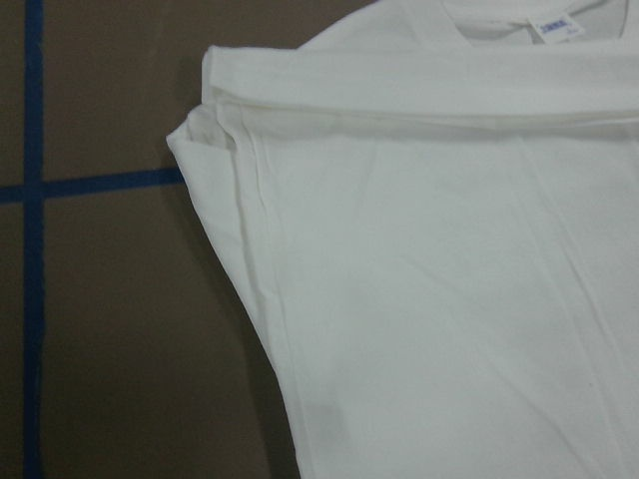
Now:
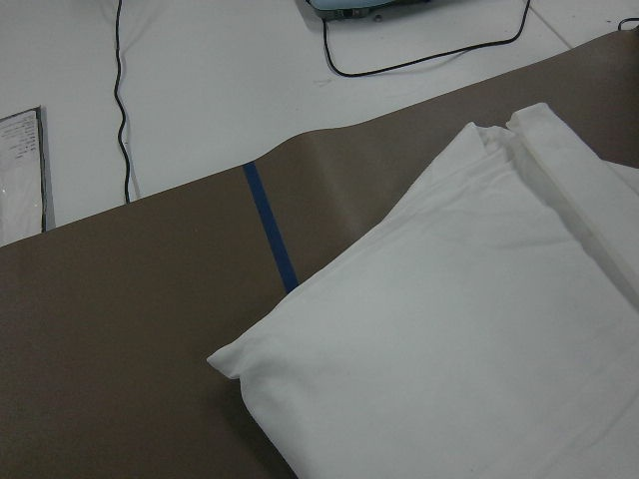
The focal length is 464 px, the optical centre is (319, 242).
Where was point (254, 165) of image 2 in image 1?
out of view
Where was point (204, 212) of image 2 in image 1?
out of view
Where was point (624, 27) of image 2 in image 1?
out of view
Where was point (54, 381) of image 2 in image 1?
out of view
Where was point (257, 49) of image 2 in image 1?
out of view
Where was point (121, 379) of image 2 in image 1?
out of view
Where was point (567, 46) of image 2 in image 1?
out of view
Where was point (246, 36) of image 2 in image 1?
out of view
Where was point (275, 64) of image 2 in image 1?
out of view
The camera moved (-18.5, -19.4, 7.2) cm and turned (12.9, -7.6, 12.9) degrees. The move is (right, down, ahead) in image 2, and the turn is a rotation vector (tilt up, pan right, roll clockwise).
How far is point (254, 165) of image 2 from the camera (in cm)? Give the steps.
Same point in image 1: out of view, so can't triangulate
Depth ≈ 38.1 cm
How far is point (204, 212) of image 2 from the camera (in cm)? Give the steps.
Same point in image 1: out of view, so can't triangulate
Depth ≈ 36.5 cm
